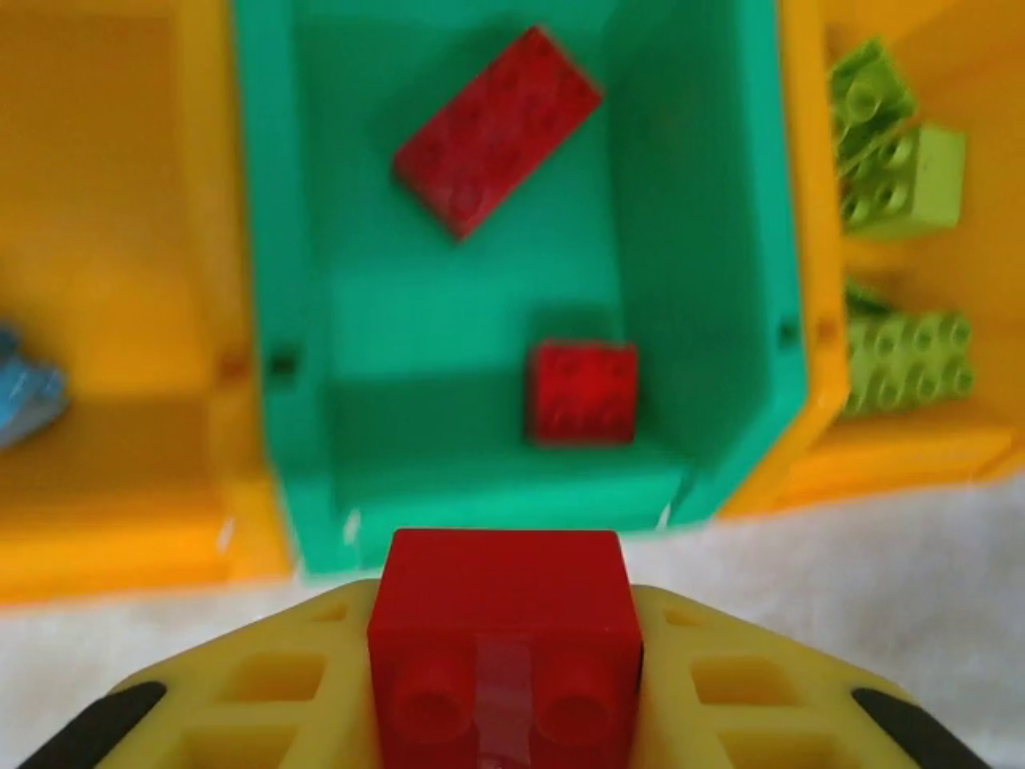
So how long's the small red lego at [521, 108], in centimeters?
6.2 cm
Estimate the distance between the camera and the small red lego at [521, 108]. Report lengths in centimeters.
18.9 cm
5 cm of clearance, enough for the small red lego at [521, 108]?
yes
